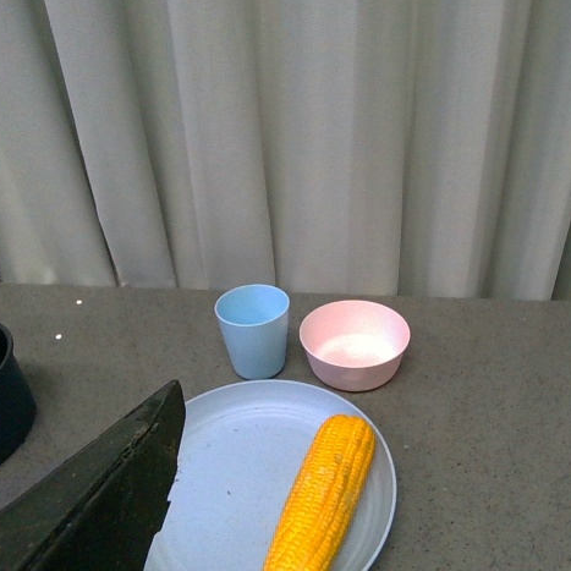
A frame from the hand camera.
Align with the corn: left or right? Answer: Left.
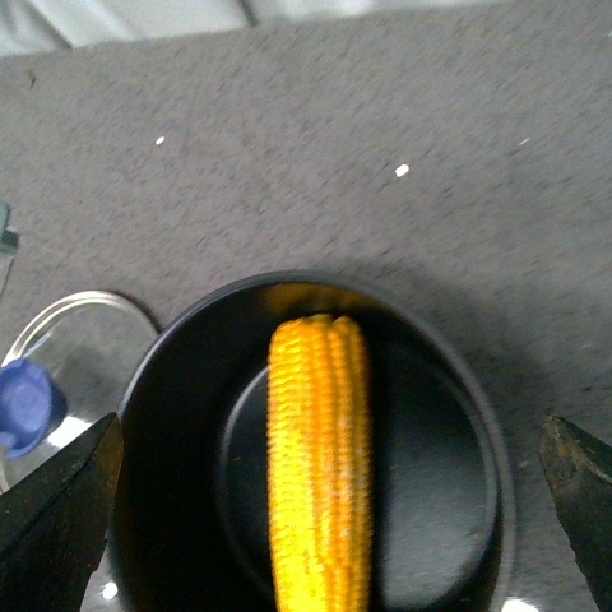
Align with the corn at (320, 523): left or right? Answer: Right.
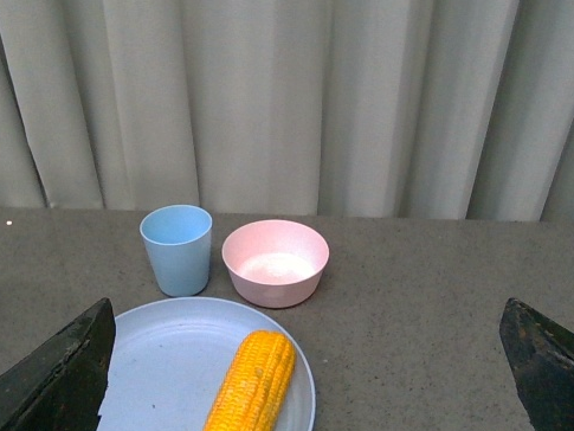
Align with the corn: left or right? Answer: Left.
